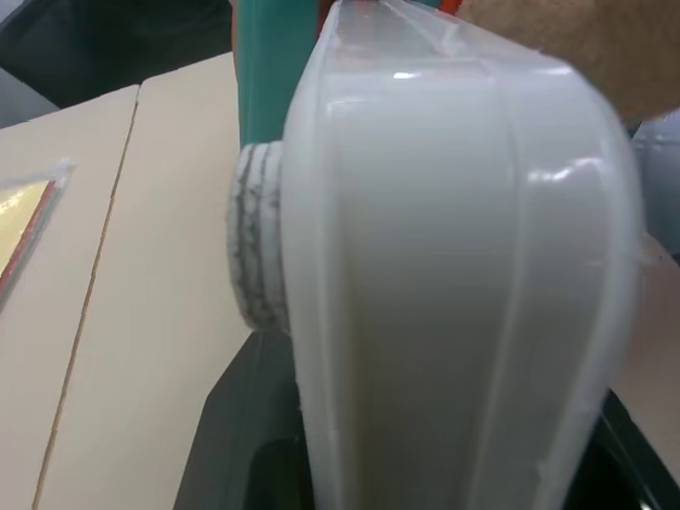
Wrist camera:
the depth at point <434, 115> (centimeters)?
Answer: Maybe 6.1 cm.
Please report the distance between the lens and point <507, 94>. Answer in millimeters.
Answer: Depth: 64 mm.
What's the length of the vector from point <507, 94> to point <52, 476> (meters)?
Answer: I'd say 0.314 m.
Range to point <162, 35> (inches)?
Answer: It's roughly 34.7 in from the lens.
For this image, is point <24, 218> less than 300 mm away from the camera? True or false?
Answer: false
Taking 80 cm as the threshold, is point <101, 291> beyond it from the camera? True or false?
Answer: false
